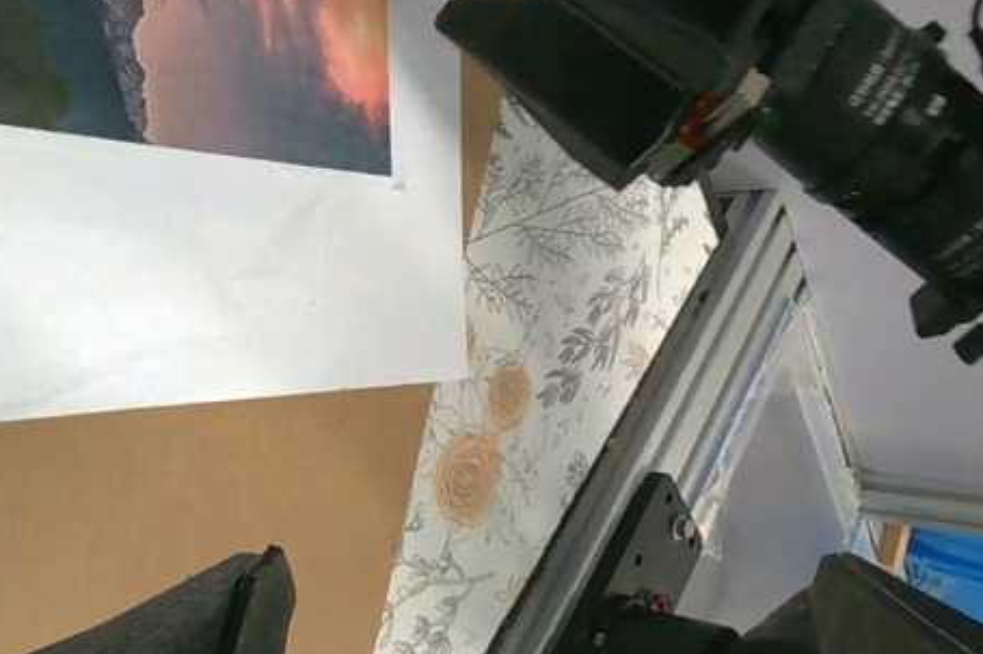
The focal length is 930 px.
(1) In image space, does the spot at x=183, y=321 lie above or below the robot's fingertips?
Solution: above
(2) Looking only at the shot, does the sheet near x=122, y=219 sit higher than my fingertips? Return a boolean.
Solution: true
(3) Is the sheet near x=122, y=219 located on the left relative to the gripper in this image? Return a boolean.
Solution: true
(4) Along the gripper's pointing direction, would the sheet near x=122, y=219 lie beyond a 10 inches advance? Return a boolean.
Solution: false
